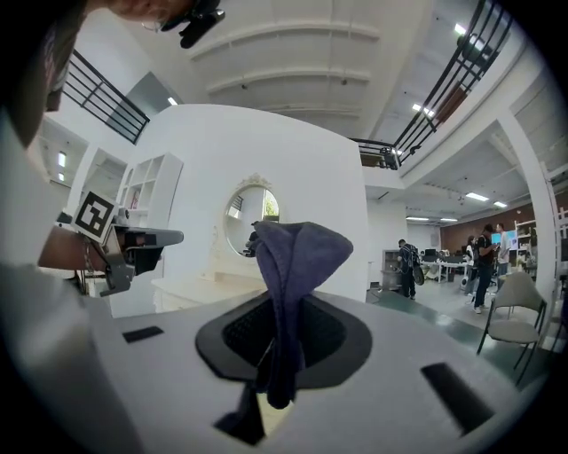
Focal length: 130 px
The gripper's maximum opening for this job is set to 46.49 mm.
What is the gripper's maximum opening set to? 46.49 mm
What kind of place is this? A large indoor workspace
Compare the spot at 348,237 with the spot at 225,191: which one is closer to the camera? Checking the spot at 348,237 against the spot at 225,191, the one with less depth is the spot at 348,237.
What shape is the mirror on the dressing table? The mirror is oval.
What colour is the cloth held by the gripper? The cloth is dark purplish-blue.
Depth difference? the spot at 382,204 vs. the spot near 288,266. The front-to-back separation from the spot near 288,266 back to the spot at 382,204 is 371 centimeters.
